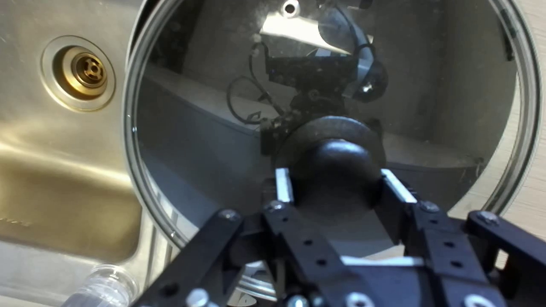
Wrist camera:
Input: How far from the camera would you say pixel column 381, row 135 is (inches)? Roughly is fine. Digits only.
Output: 8
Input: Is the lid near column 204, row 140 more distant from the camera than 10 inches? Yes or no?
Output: no
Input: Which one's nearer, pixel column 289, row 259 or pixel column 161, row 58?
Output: pixel column 289, row 259
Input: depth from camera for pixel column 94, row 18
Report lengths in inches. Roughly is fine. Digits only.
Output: 19
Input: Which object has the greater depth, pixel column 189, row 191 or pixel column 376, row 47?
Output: pixel column 189, row 191
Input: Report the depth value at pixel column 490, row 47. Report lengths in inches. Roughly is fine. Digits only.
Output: 7
